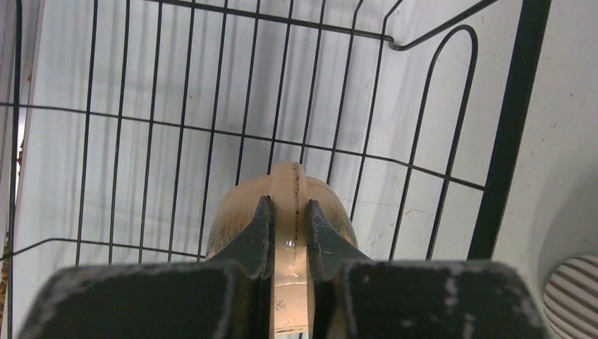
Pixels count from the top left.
**Does the camera see the surface at <273, 238> from a shorter distance than the surface at <143, 77>? Answer yes or no.**
Yes.

**Find the distance between the surface at <423, 15> and the camera.**
Approximately 26.7 cm.

**Estimate how far from the lens the surface at <158, 157> is.**
Approximately 28.4 cm.

**How far away does the surface at <559, 50> sit from the point where this was shot?**
Approximately 27.1 cm.

**How far is the surface at <56, 39> from where the picture was taken?**
Approximately 27.0 cm.

**What's the z-distance of the surface at <119, 62> from the camera?**
Approximately 27.2 cm.

